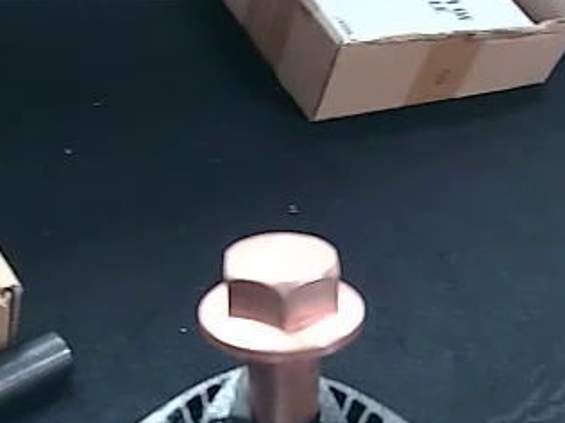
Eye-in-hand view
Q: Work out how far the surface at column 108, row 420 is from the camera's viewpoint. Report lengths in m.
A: The camera is 0.331 m from the surface at column 108, row 420.
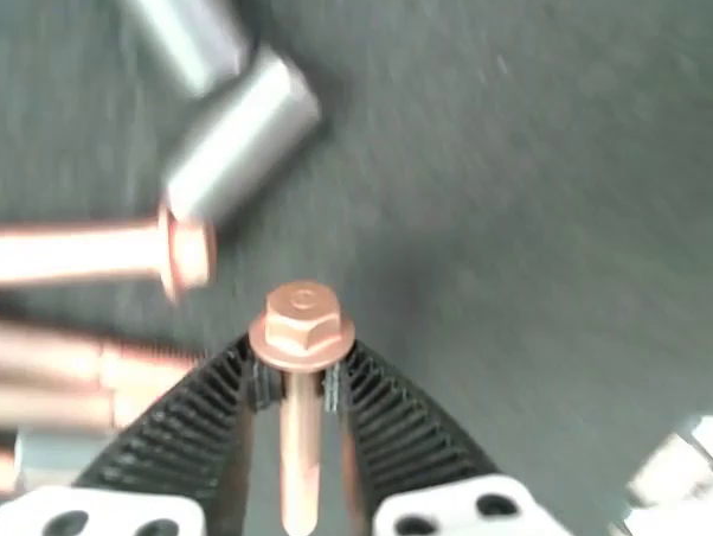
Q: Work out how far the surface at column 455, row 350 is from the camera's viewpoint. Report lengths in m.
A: The camera is 0.181 m from the surface at column 455, row 350.
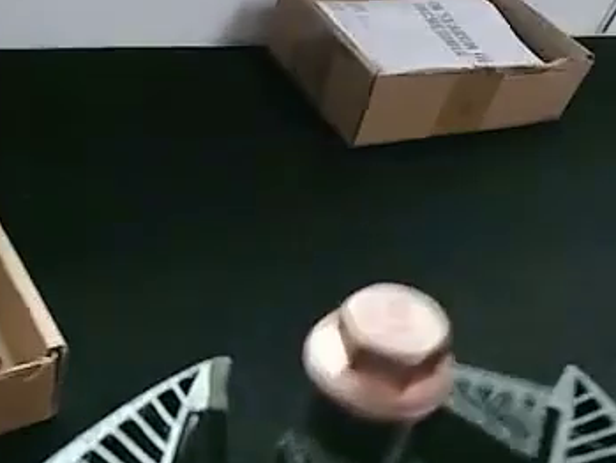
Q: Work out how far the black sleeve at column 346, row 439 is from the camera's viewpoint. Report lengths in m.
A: The camera is 0.113 m from the black sleeve at column 346, row 439.
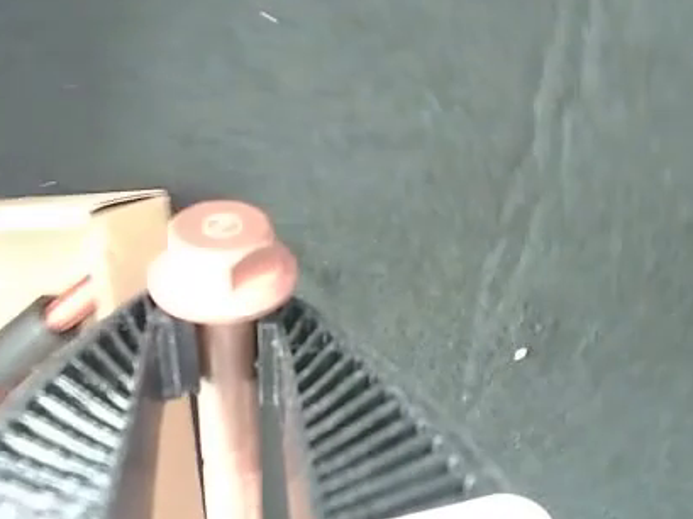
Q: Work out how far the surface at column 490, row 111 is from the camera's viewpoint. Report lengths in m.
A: The camera is 0.219 m from the surface at column 490, row 111.
